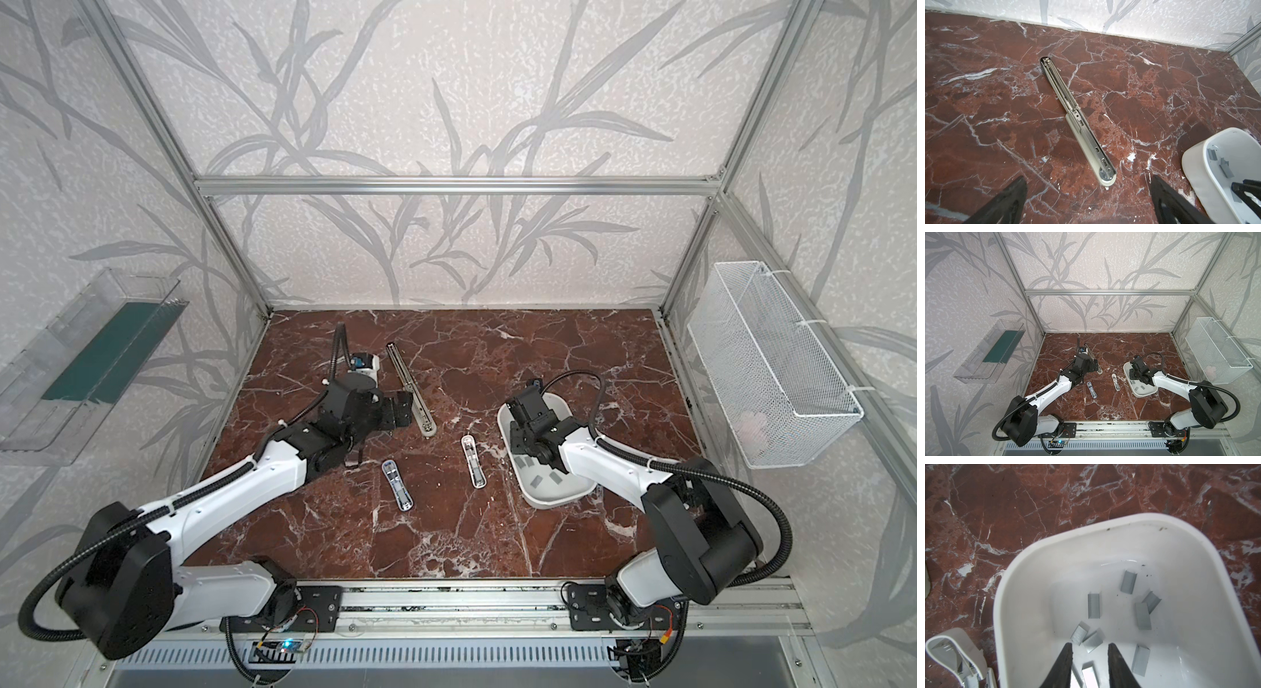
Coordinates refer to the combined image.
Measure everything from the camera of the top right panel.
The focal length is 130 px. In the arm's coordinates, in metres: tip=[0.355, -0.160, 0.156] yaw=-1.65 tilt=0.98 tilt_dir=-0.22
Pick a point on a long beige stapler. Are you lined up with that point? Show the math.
Long beige stapler: at (1076, 124)
Going straight down, the gripper lands at: (1069, 185)
Gap right in the image ≈ 0.004 m
Gap up in the image ≈ 0.097 m
Image right, in the arm's axes = (cos(yaw), sin(yaw)) = (cos(-1.65), sin(-1.65)) = (-0.079, -0.997)
Image up, in the arm's axes = (-sin(yaw), cos(yaw)) = (0.997, -0.079)
Move = gap right × image right + gap up × image up = 0.004 × (-0.079, -0.997) + 0.097 × (0.997, -0.079) = (0.096, -0.012) m
New position = tip + move = (0.355, -0.160) + (0.096, -0.012) = (0.451, -0.172) m
Distance to move = √(0.096² + (-0.012)²) = 0.097 m
Lined up (within 0.02 m)? 0.097 ≥ 0.02, so no
